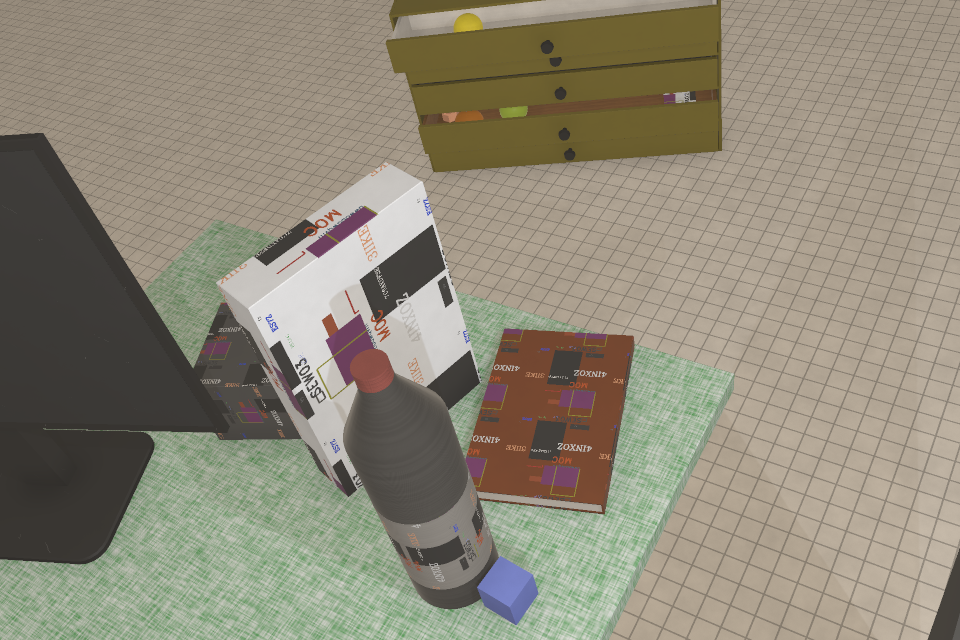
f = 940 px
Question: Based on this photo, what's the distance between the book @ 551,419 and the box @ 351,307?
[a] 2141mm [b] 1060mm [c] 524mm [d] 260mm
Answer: d

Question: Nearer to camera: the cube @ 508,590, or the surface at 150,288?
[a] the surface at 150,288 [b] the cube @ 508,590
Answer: b

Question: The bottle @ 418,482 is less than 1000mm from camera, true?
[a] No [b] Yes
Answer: b

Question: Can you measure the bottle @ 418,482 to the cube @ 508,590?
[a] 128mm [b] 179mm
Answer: b

